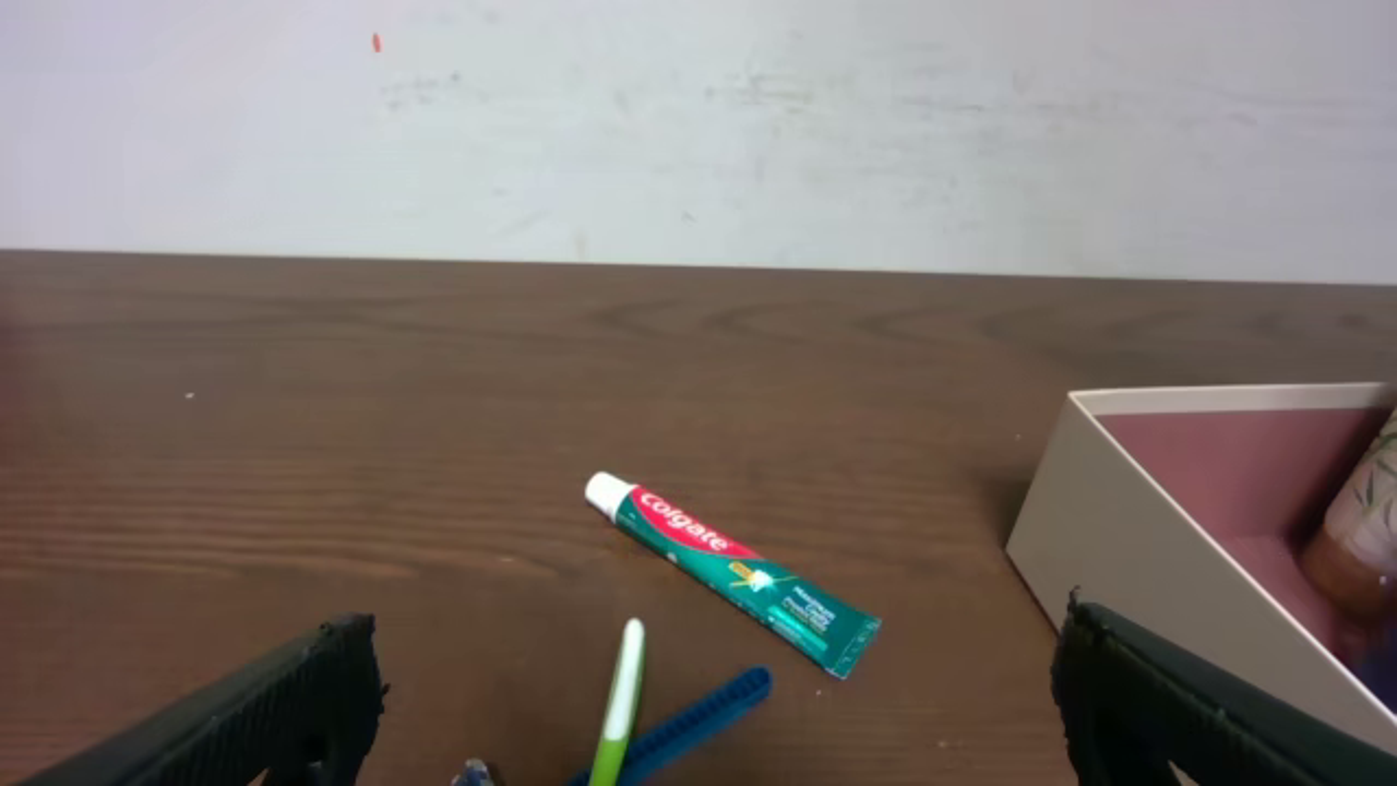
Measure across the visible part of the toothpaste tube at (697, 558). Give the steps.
Physical size: about 14.2 cm
Edge pixels: (586, 496), (860, 649)
Size in pixels = sqrt((860 - 586)^2 + (649 - 496)^2) = 314 px
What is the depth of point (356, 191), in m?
0.56
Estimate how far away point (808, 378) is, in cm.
46.5
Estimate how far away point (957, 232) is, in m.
0.60
